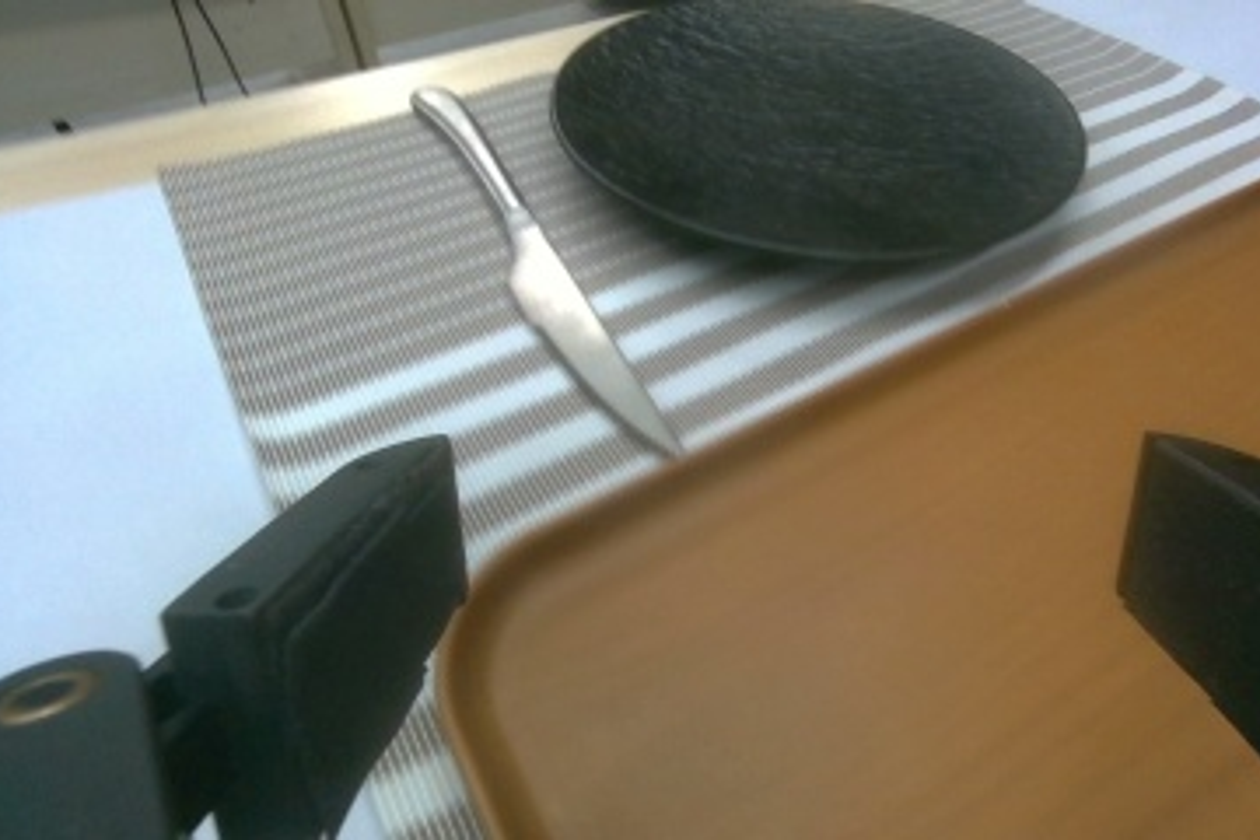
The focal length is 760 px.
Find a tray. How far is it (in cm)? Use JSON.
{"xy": [953, 526], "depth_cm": 19.5}
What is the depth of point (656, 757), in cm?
15.6
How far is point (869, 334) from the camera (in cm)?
24.6
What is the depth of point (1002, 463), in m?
0.209
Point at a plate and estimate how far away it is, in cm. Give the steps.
Position in the image: (817, 120)
Opposite edges: (558, 131), (1083, 131)
Size in pixels = 1083 - 558 = 525 px
Real size: about 20.1 cm
Distance from the camera = focal length * real size / size in pixels = 760 * 20.1 / 525 = 29.1 cm
